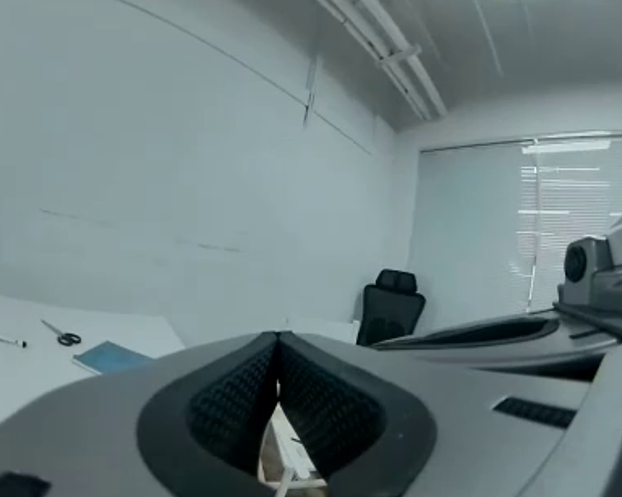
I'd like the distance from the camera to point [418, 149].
244.4 cm

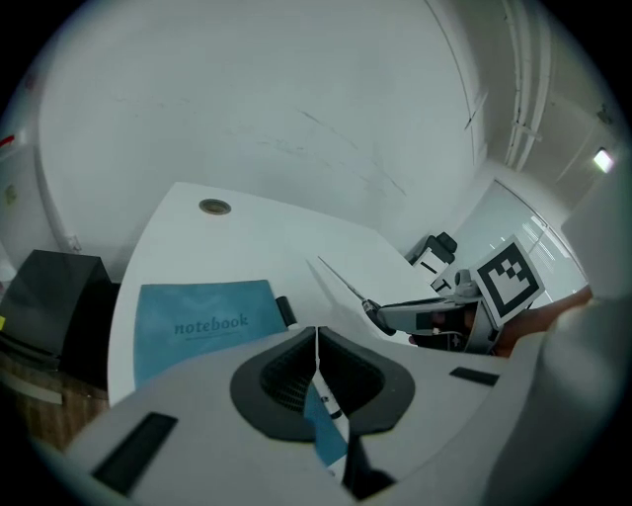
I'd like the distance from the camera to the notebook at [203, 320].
11.5 cm

